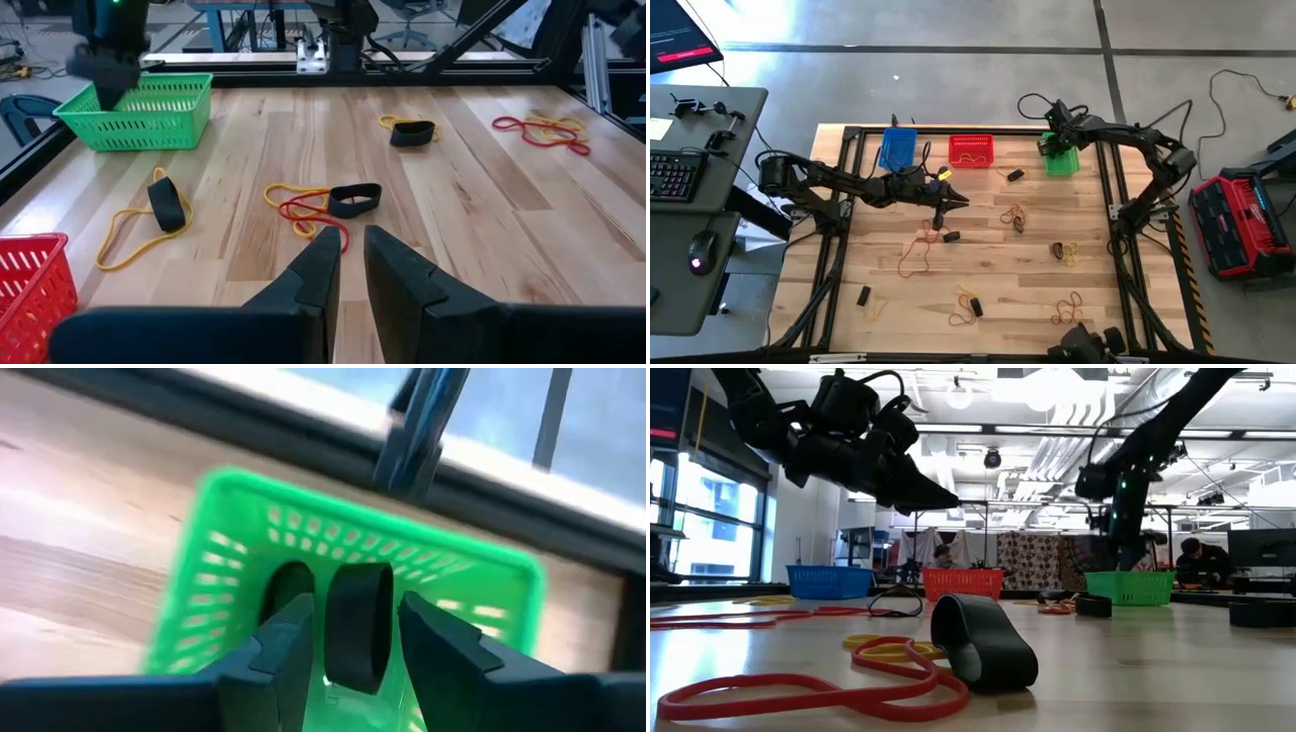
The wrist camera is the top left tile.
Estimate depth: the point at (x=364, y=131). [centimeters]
The depth is 43.2 centimeters.

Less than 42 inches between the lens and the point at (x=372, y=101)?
Yes

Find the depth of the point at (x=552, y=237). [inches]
11.3 inches from the camera.

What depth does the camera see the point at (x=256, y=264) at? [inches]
Depth: 10.4 inches.

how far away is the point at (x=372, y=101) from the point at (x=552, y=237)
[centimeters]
About 30.4 centimeters, straight-line.

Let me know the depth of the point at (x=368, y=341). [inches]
Close to 8.5 inches.

